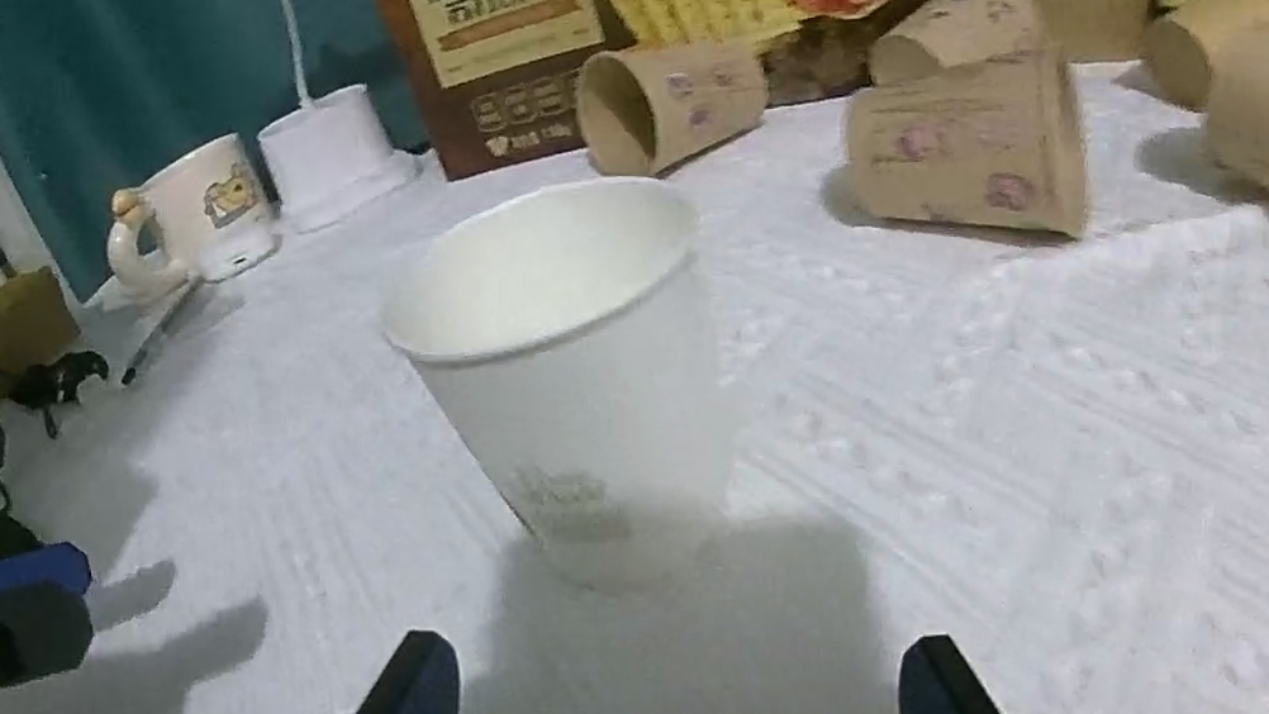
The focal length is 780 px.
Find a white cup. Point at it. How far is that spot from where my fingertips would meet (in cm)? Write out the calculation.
Where the fingertips would meet: at (678, 652), depth ≈ 12.9 cm
White cup: at (581, 442), depth ≈ 15.6 cm
Forward = object depth - fingertip depth = 15.6 - 12.9 = 2.7 cm
Right of the fingertips ≈ -1.9 cm
Down from the fingertips ≈ -3.6 cm
Distance = sqrt(forward^2 + right^2 + down^2) = sqrt(2.7^2 + (-1.9)^2 + (-3.6)^2) = 4.9 cm
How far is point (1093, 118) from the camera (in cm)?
33.6
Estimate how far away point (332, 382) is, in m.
0.316
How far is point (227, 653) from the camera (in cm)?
20.6
